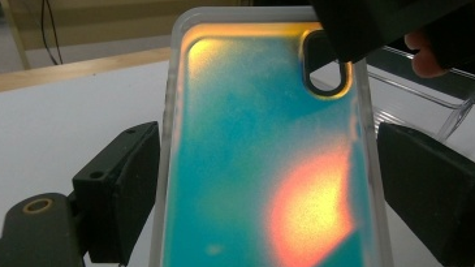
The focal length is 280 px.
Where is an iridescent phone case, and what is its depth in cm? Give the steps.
Position in the image: (270, 216)
Edges: (163, 149), (374, 149)
Size in pixels = 374 - 163 = 211 px
Actual size ~ 6.6 cm
Depth = focal length * actual size / size in pixels = 280 * 6.6 / 211 = 8.8 cm
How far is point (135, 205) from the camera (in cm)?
7.5
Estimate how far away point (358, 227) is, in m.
0.081
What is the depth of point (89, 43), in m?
1.309
